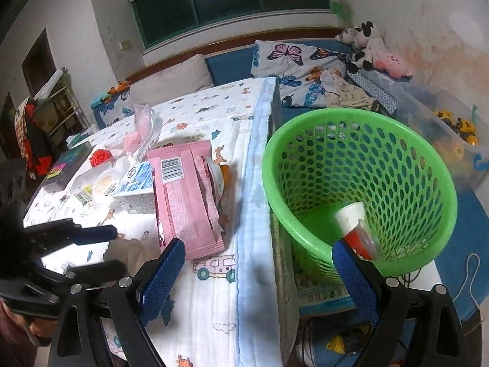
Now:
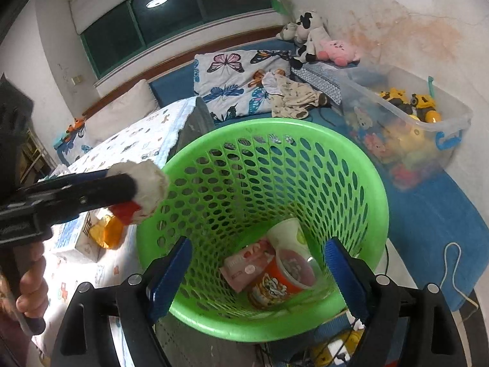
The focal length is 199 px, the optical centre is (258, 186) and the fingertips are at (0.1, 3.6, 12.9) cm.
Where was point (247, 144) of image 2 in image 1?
[344, 128]
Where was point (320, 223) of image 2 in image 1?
[384, 209]
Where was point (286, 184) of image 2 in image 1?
[364, 171]
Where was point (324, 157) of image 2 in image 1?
[406, 152]
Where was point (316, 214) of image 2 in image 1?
[383, 201]
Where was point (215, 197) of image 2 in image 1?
[306, 169]
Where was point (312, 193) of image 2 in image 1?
[385, 182]
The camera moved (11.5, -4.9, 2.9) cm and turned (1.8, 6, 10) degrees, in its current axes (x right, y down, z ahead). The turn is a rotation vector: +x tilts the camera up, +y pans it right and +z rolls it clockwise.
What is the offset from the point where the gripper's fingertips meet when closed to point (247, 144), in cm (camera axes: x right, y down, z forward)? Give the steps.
Same point in image 1: (344, 128)
Lens distortion: too large to triangulate
Depth ≈ 29.8 cm
Right of the camera = (x − centre x) × depth ÷ focal length = (247 − 258) × 29.8 ÷ 199 = -1.6 cm
Down from the camera = (y − centre y) × depth ÷ focal length = (144 − 186) × 29.8 ÷ 199 = -6.3 cm
Offset = (right, down, depth) − fingertips = (-1.6, -6.3, 29.8) − (0.1, 3.6, 12.9) = (-1.7, -9.9, 16.9) cm
If I closed now, would that point be between the fingertips? no
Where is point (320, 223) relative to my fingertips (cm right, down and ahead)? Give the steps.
Same point in image 1: (384, 209)
Lens distortion: too large to triangulate
Depth ≈ 33.7 cm
Right of the camera ≈ 11.0 cm
Down from the camera ≈ 6.6 cm
Offset = (right, down, depth) − fingertips = (11.0, 6.6, 33.7) − (0.1, 3.6, 12.9) = (10.9, 3.0, 20.8) cm
If I closed now, would that point be between the fingertips? no
